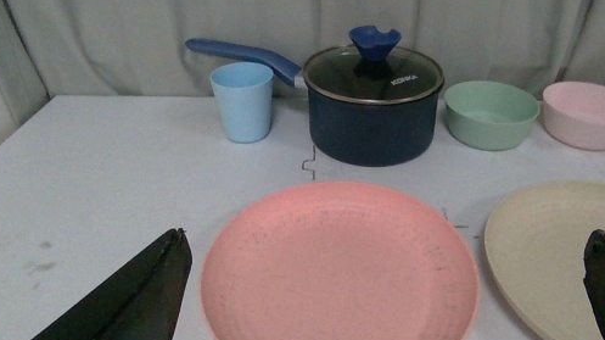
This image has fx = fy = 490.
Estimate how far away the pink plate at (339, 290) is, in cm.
39.1
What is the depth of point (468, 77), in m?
0.695
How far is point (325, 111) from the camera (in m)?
0.562
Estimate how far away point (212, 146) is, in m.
0.618
